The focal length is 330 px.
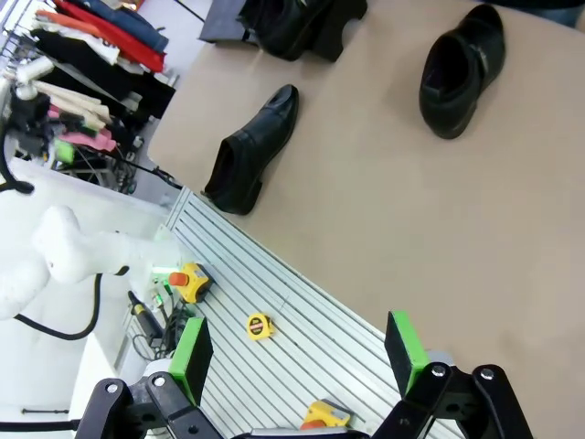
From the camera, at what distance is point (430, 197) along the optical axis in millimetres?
448

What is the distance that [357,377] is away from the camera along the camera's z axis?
578 mm

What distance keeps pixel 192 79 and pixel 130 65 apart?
927mm

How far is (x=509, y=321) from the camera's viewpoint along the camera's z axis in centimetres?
35.1

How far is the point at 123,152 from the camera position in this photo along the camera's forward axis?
112.76 inches

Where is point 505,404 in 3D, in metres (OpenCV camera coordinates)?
(0.063, 0.054, 0.074)

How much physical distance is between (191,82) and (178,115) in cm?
10.8

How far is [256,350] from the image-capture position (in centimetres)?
72.7

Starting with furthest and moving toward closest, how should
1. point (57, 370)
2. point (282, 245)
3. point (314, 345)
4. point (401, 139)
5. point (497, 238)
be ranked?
point (57, 370)
point (314, 345)
point (282, 245)
point (401, 139)
point (497, 238)

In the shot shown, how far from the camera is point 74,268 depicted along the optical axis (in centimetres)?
62.8

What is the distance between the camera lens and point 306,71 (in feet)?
2.07

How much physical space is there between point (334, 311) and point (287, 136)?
13.86 inches

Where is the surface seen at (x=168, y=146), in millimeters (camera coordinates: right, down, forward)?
(-344, -216, 860)

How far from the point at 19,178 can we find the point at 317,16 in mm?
1643

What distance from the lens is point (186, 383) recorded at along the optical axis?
0.10 meters

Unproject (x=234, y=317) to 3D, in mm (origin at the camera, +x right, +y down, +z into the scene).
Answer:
(-143, 227, 781)

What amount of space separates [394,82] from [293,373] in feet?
1.98

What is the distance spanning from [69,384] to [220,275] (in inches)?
86.18

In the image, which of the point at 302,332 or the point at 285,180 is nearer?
the point at 285,180

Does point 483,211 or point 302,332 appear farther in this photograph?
point 302,332

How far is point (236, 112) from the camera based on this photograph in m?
0.73

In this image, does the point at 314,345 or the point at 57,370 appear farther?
the point at 57,370

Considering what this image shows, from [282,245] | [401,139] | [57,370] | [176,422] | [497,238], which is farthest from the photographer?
[57,370]
